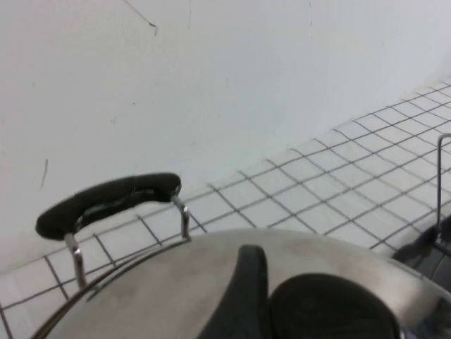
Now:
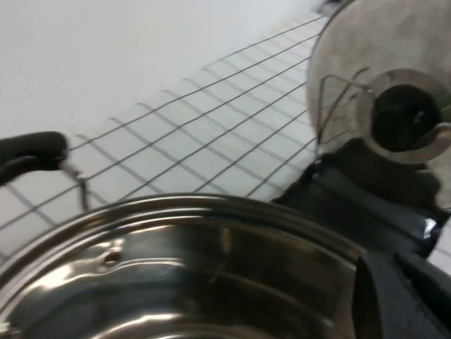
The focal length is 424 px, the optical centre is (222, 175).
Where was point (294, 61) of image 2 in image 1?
[434, 122]
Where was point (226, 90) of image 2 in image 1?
[353, 150]
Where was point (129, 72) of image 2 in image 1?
[257, 131]
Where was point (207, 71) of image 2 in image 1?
[337, 131]
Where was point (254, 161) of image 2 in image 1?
[373, 220]
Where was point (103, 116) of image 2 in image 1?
[231, 169]
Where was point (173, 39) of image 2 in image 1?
[301, 102]
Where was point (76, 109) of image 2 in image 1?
[209, 162]
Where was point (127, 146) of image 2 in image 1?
[248, 196]
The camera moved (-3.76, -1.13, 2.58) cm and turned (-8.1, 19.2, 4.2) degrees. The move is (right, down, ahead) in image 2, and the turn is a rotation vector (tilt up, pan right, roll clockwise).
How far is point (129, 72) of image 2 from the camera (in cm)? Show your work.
Same point in image 1: (257, 131)
Lens distortion: small
Corrected for the turn = (257, 131) rotated by (8.1, -19.2, -4.2) degrees = (105, 69)
Parallax in x = 105 - 129 = -24 px
Pixels from centre = 105 - 222 = -117 px
Depth = (focal length * move right - pixels from centre * move ahead) / parallax = (424 * (-3.76) - (-117) * 2.58) / (-24) = (-1594.24 - (-301.86)) / (-24) = -1292.38 / (-24) = 53.8 cm
